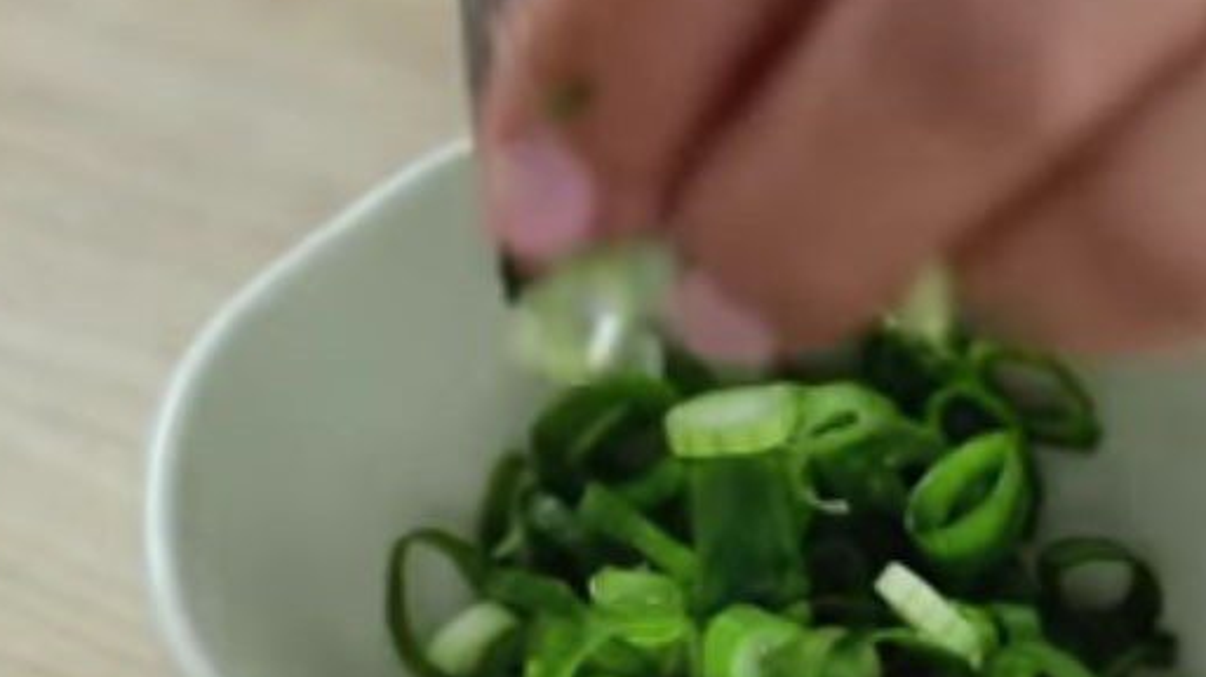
From the camera's viewpoint, the farther of the green onion piece at pixel (x=593, y=313) and the white bowl at pixel (x=421, y=436) is the white bowl.
In the real world, the longest dimension of the green onion piece at pixel (x=593, y=313) is about 0.013 m.
The estimated distance from the white bowl at pixel (x=421, y=436) to the green onion piece at pixel (x=593, y=313) is 0.097 m.
